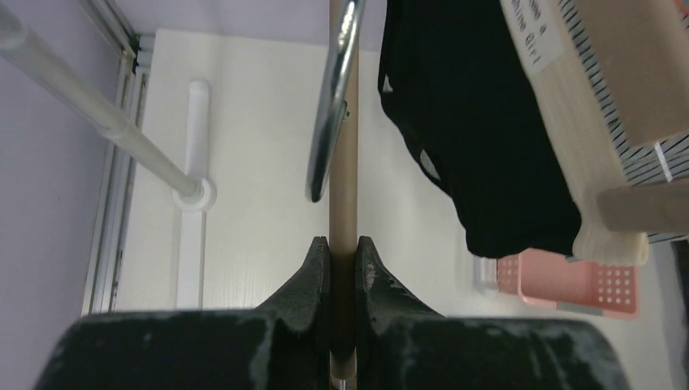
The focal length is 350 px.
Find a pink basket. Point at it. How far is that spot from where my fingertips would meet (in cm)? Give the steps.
Where the fingertips would meet: at (345, 240), depth ≈ 14.9 cm
Pink basket: at (587, 288), depth ≈ 61.9 cm
Forward = object depth - fingertip depth = 61.9 - 14.9 = 47.0 cm
Right of the fingertips ≈ 42.4 cm
Down from the fingertips ≈ 14.5 cm
Total distance = sqrt(forward^2 + right^2 + down^2) = sqrt(47.0^2 + 42.4^2 + 14.5^2) = 64.9 cm
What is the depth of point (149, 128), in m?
0.548
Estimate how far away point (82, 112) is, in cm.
25.3
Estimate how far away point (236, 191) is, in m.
0.552
